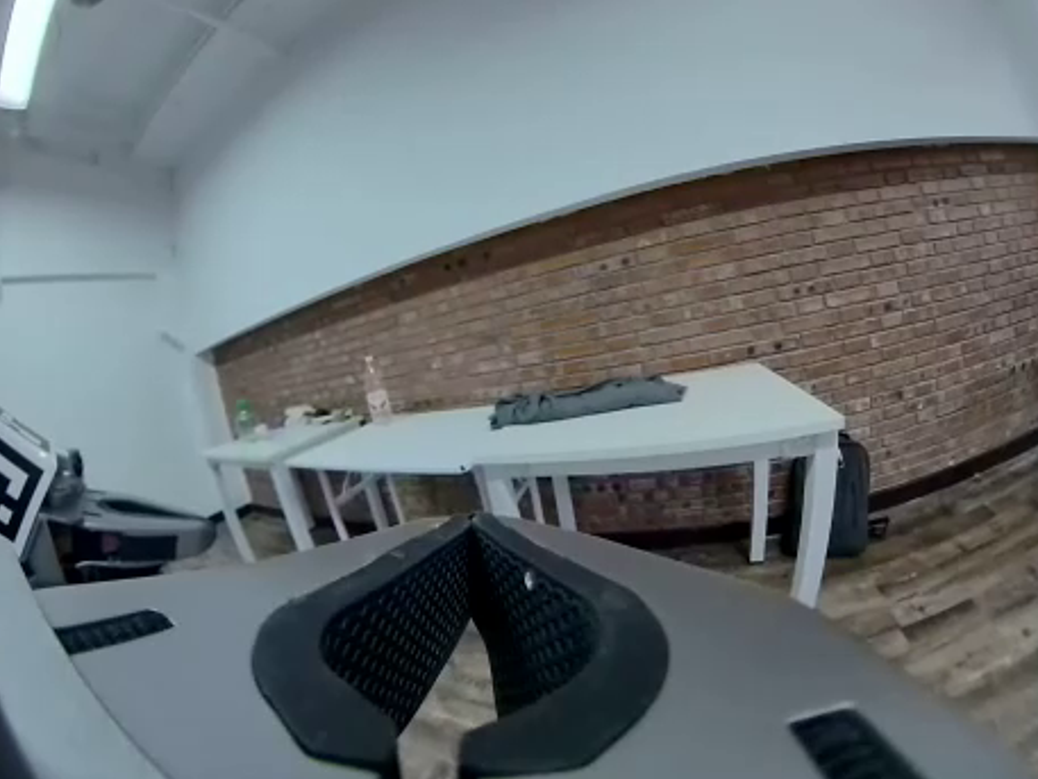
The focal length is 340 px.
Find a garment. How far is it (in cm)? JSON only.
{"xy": [587, 398], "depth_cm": 92.4}
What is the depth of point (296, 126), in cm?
161.3
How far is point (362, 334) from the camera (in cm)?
174.7
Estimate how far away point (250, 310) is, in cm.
194.6
